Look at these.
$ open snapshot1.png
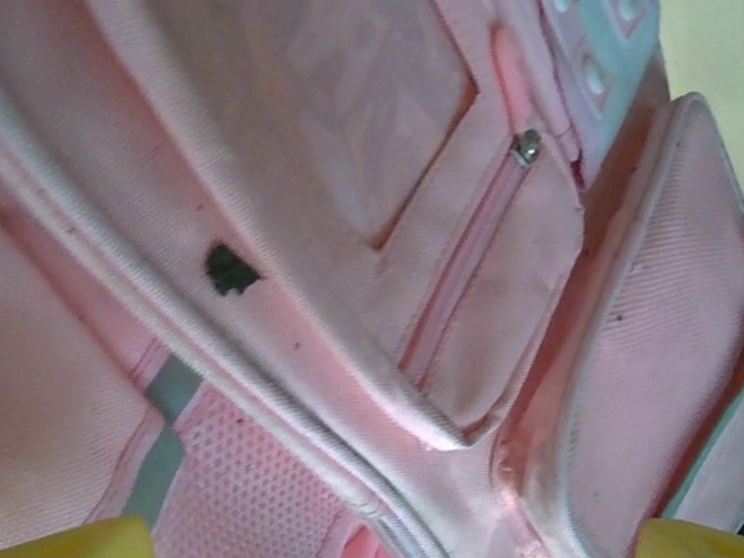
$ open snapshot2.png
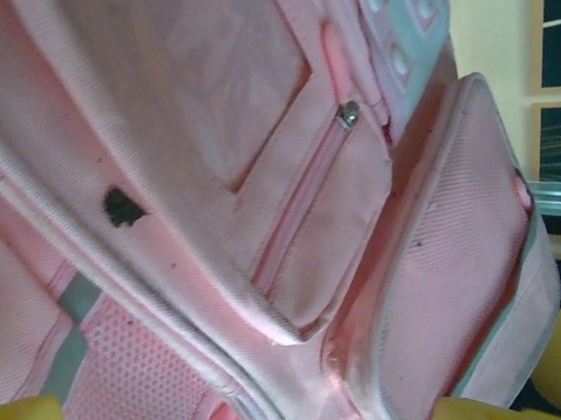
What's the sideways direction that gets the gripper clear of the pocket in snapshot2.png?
left
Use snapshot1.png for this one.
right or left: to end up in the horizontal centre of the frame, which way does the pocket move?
left
